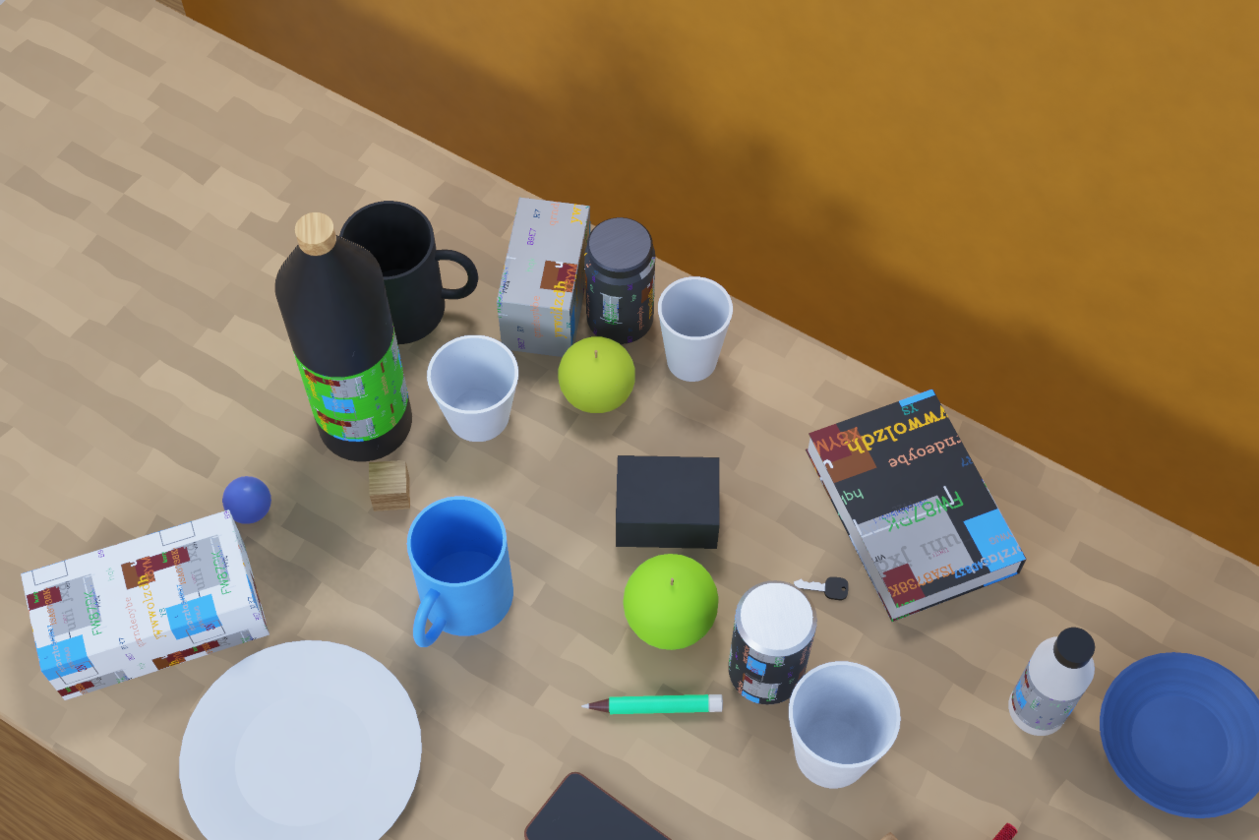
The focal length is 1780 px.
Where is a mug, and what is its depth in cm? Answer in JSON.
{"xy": [398, 254], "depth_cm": 171.1}
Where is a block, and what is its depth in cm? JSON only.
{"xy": [389, 485], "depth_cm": 158.7}
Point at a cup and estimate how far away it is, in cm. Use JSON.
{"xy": [693, 318], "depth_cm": 166.9}
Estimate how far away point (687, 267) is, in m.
2.047
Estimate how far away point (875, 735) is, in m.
1.473
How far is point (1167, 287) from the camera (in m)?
1.611
